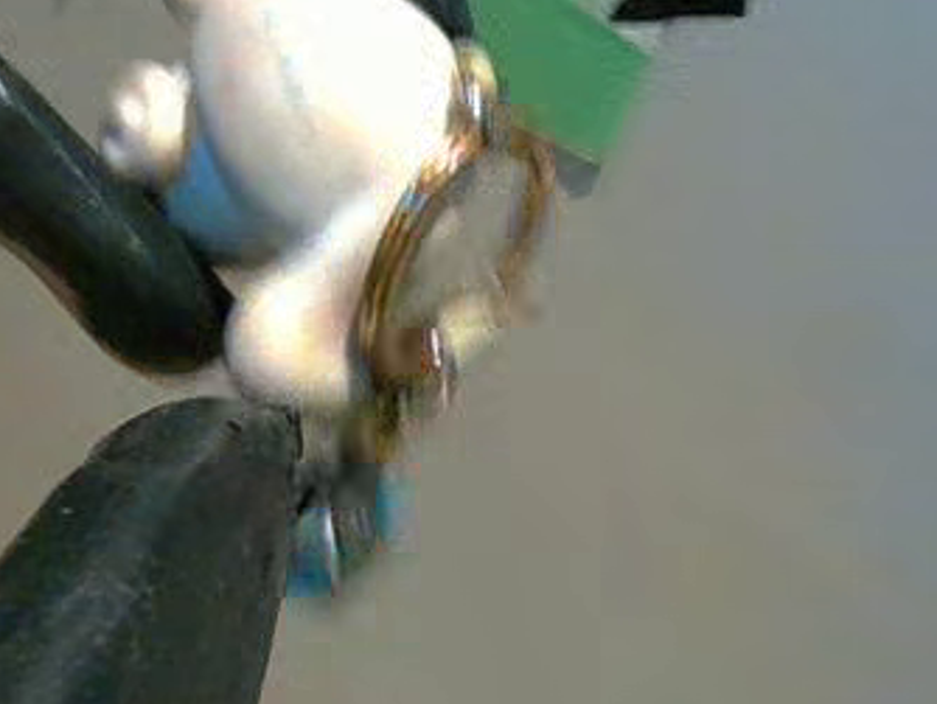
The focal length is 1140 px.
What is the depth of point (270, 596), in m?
0.09
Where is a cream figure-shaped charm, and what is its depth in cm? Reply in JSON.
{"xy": [329, 147], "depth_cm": 10.5}
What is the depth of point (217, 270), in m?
0.12
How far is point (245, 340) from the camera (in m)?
0.11
